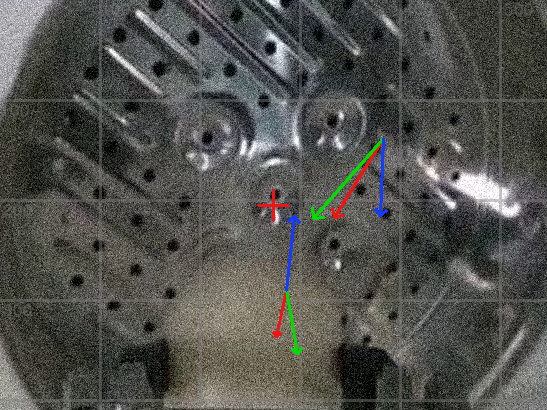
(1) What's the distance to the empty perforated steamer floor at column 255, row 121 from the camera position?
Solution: 30.8 centimetres.
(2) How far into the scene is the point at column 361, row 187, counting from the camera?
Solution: 34.2 centimetres.
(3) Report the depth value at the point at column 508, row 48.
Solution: 31.8 centimetres.
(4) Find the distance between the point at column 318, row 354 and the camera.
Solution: 22.6 centimetres.
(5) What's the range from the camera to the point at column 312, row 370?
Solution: 22.2 centimetres.
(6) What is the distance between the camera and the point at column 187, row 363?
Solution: 22.0 centimetres.
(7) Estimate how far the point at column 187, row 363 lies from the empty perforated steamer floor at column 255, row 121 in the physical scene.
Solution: 13.9 centimetres.
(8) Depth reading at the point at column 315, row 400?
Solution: 21.7 centimetres.
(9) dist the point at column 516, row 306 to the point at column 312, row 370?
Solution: 16.2 centimetres.
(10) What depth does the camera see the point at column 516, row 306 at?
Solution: 33.0 centimetres.
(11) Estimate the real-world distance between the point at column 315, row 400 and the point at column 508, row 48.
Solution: 21.5 centimetres.
